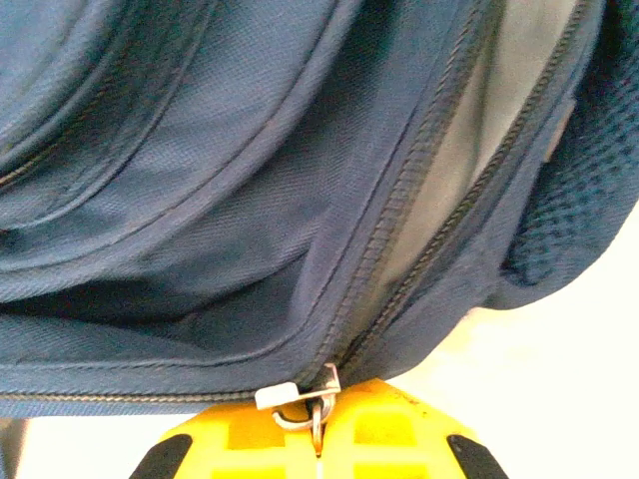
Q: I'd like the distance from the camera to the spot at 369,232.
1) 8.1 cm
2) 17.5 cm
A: 1
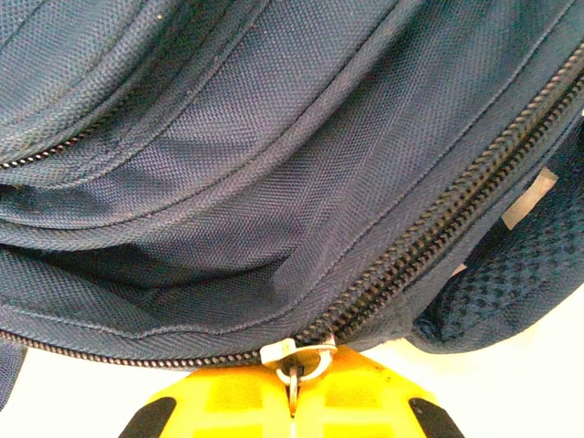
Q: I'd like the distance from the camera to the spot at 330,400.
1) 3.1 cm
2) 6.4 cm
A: 2
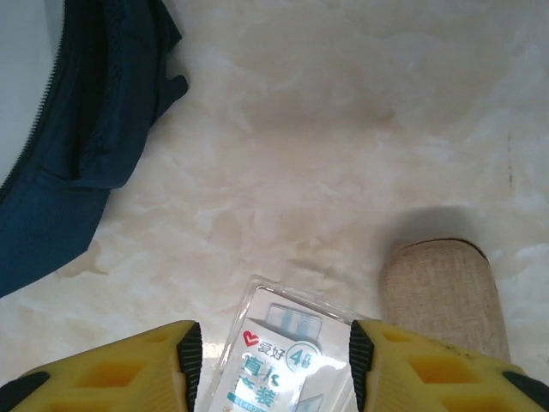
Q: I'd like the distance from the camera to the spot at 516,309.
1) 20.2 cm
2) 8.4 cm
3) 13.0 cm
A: 1
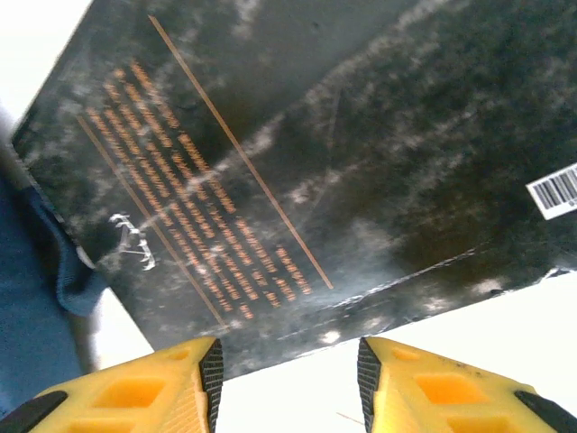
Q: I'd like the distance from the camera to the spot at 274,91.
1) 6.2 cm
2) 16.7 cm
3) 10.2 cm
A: 3
